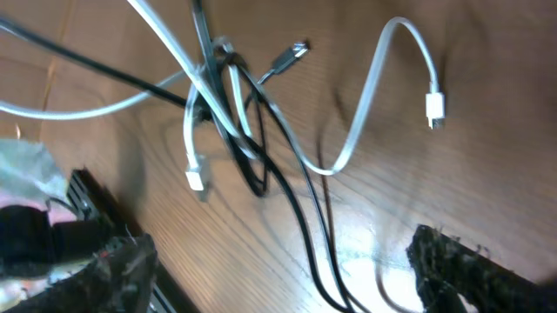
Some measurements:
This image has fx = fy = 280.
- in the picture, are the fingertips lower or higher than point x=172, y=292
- In the picture, the fingertips appear higher than point x=172, y=292.
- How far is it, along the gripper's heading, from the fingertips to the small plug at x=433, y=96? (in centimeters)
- Something like 12.6 cm.
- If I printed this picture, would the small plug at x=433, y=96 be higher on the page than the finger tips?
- Yes.
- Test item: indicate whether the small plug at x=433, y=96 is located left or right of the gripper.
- Right, no doubt.
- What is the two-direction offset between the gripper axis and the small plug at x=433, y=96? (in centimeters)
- Move the gripper 11.0 cm to the right and 2.7 cm up.
